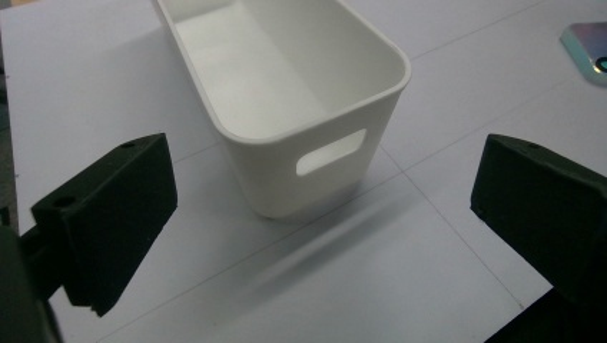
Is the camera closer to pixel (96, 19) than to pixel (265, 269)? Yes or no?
no
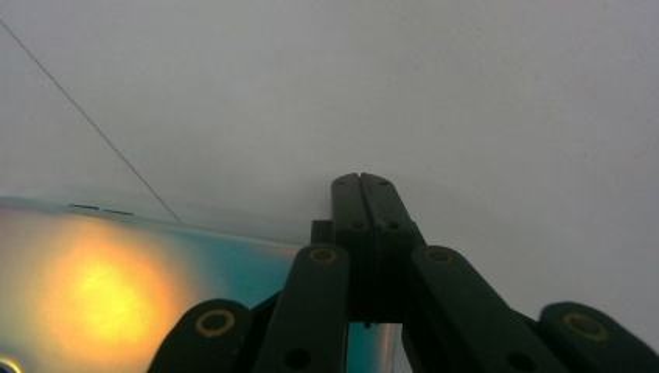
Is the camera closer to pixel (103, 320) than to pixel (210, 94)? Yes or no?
yes
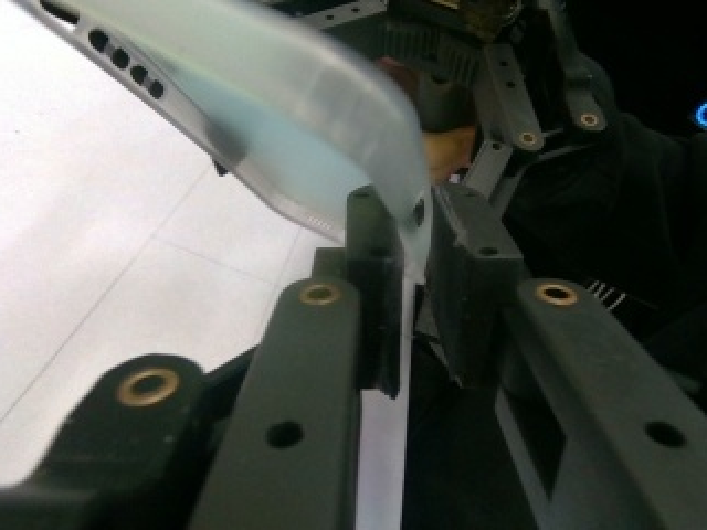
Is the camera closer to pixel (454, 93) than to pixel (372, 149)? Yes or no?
no
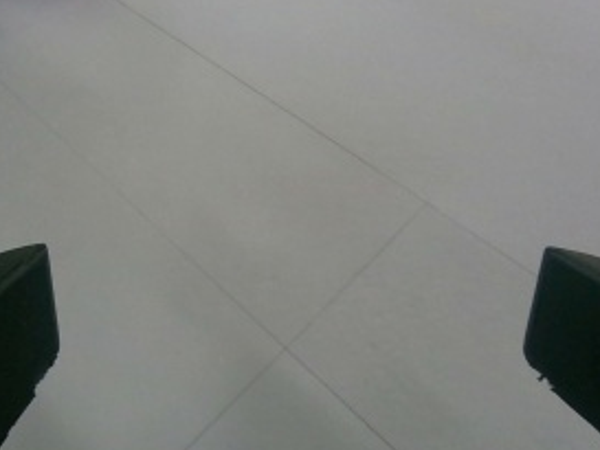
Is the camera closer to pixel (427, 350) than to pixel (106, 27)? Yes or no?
yes
